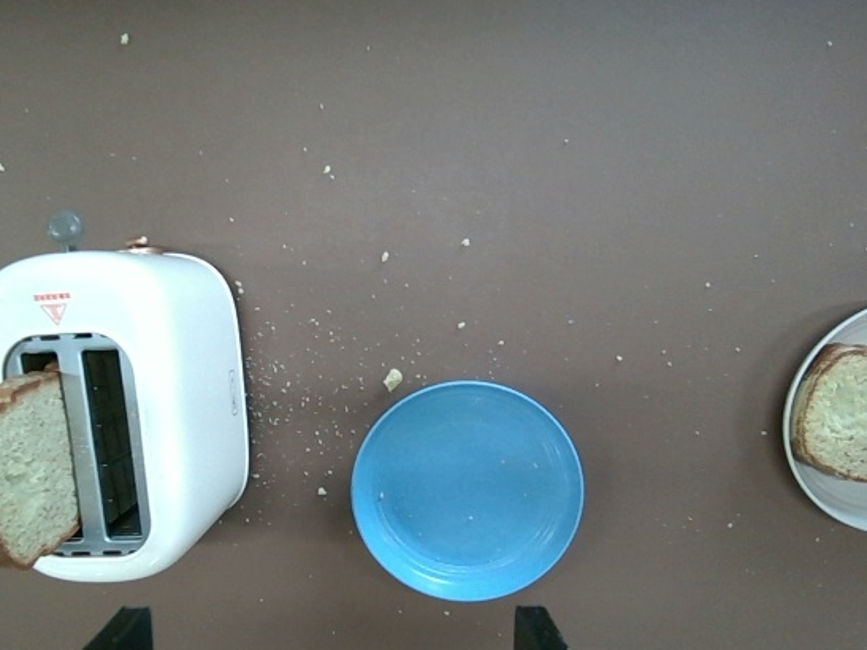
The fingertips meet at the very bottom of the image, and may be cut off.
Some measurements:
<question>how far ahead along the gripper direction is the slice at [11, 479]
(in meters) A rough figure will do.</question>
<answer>0.18</answer>
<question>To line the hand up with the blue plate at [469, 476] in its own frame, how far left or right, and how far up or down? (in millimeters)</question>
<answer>right 93, then down 49</answer>
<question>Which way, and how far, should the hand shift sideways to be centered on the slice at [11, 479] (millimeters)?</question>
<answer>left 196</answer>
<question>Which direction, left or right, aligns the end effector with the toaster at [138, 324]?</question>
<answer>left</answer>
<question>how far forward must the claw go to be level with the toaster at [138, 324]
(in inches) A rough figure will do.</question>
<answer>9</answer>
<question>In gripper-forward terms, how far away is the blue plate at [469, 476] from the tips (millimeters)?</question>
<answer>375</answer>
